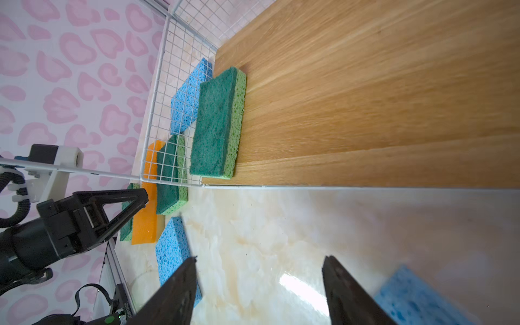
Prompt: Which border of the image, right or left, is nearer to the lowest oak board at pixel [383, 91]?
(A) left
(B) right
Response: (B) right

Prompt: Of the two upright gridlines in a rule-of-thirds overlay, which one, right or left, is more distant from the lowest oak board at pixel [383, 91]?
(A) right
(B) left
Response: (B) left

